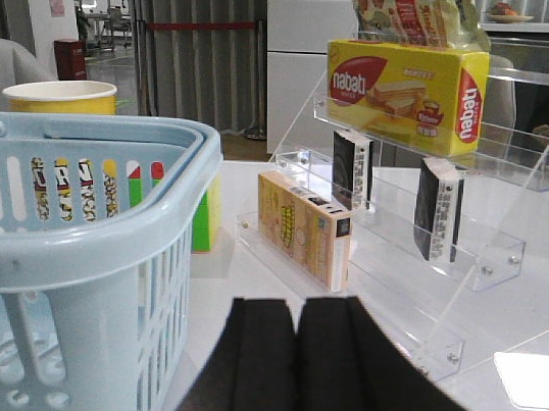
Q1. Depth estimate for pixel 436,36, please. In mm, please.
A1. Roughly 489 millimeters from the viewpoint.

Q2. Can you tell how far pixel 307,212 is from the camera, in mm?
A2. It's 502 millimeters away.

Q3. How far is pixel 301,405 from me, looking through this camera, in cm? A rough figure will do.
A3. Roughly 8 centimeters from the viewpoint.

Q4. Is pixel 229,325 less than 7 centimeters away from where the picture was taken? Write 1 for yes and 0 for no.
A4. 0

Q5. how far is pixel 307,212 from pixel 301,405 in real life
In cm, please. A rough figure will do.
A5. Roughly 42 centimeters in a straight line.

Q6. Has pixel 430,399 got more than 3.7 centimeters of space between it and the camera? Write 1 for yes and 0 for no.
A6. 1

